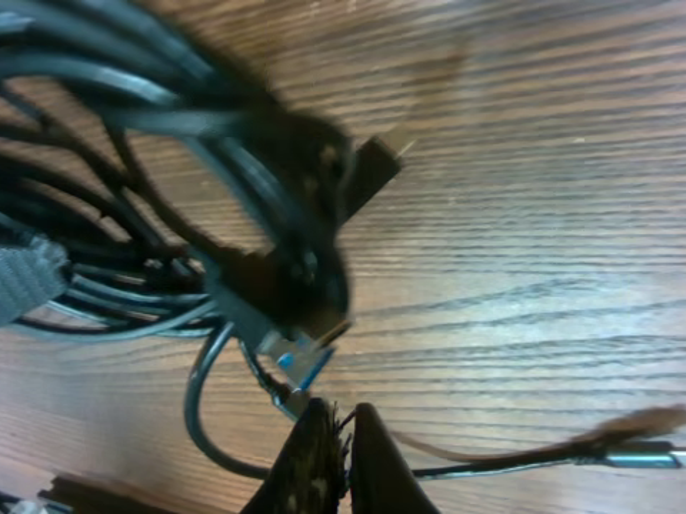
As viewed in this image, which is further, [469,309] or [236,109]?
[469,309]

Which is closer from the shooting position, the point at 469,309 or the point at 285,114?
the point at 285,114

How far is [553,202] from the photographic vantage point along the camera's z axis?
0.145 m

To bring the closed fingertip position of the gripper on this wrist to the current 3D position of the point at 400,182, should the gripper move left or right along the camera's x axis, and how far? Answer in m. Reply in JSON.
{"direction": "right", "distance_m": 0.019}

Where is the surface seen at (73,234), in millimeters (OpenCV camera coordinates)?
(-63, -5, 109)

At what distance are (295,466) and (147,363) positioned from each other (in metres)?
0.242

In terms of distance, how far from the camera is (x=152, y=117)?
0.226 ft

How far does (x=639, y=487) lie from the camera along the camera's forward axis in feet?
0.587

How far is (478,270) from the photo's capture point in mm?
166

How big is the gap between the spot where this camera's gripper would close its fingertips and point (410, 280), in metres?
0.091

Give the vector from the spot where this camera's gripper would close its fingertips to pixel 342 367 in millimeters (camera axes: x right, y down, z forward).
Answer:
(-2, 17, 120)

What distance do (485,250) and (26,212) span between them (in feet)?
0.436

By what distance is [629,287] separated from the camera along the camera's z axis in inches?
5.79

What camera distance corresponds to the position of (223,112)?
69 millimetres

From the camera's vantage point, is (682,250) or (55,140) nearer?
(55,140)

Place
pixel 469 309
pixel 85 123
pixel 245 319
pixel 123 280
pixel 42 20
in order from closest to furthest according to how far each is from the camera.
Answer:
1. pixel 42 20
2. pixel 245 319
3. pixel 123 280
4. pixel 469 309
5. pixel 85 123

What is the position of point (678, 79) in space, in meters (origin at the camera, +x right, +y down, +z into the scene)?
(0.088, -0.047, 0.118)

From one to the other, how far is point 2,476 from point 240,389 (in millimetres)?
415

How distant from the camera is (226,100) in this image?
71 millimetres

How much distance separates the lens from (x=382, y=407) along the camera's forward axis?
216mm

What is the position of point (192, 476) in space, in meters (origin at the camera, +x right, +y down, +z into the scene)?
(-0.104, 0.151, 0.320)

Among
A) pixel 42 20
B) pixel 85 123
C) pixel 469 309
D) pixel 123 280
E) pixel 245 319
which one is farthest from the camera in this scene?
pixel 85 123

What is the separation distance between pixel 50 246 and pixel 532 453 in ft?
0.623

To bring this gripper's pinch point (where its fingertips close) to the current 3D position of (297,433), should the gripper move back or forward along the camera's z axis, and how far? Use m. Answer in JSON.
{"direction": "back", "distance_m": 0.019}

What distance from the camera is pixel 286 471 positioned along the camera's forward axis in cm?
6.4

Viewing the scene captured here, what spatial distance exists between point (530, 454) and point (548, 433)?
15 mm

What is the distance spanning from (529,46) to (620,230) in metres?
0.062
